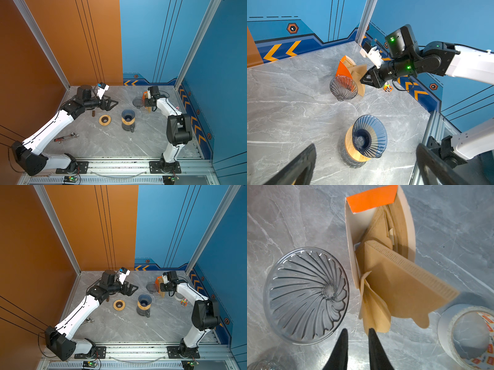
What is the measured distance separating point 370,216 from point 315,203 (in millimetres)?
172

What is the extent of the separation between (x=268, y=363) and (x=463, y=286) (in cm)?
39.5

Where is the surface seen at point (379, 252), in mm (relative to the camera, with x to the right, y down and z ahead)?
(9, -27, 116)

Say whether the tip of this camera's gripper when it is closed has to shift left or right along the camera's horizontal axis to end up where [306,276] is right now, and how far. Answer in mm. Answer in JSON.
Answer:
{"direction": "left", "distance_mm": 90}

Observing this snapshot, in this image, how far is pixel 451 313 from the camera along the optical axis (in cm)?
18.9

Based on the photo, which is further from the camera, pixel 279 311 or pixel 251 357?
pixel 251 357

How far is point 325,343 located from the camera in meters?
0.195

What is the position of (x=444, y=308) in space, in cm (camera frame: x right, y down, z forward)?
(13.1, 5.2, 20.3)

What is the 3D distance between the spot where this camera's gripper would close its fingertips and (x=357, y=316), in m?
0.108

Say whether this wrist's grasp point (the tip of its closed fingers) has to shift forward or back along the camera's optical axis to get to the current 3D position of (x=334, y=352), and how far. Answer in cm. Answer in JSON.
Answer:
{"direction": "back", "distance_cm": 2.9}

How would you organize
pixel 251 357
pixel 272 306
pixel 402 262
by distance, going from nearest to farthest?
pixel 402 262 < pixel 272 306 < pixel 251 357

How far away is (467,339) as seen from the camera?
0.653 ft

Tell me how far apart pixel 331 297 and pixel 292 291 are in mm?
68

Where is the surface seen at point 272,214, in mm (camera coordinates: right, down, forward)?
(-228, -138, 215)

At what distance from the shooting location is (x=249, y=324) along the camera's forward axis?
195 mm

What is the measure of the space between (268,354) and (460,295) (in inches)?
15.00

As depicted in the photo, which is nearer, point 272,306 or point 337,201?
point 272,306

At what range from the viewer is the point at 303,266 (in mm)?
142

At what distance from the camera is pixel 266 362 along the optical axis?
0.188 metres

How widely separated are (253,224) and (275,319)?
24.4cm

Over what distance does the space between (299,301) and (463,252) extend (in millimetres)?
298

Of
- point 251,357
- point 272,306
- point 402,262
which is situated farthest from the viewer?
point 251,357

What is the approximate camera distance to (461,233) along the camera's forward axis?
0.216 metres

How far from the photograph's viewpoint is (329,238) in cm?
21.2

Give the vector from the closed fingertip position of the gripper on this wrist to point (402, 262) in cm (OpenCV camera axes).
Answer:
(4.0, -6.1, 0.4)

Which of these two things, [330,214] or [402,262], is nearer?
[402,262]

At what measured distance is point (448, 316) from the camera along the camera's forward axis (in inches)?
7.44
